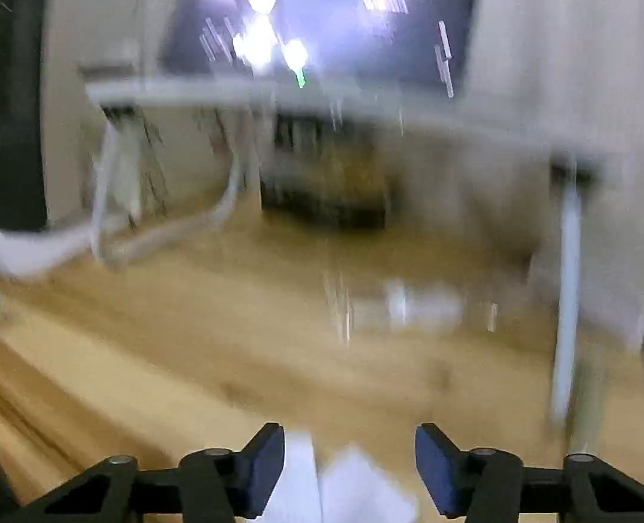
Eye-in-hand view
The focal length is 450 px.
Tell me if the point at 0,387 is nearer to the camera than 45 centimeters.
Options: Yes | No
Yes
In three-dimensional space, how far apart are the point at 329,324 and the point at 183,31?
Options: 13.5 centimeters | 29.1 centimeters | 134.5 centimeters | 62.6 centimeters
29.1 centimeters
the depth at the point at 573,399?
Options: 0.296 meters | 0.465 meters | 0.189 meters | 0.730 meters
0.296 meters
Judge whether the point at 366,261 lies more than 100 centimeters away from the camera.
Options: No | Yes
No
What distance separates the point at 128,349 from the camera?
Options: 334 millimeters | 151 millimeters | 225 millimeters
334 millimeters
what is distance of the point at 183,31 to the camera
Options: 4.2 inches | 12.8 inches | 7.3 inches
12.8 inches
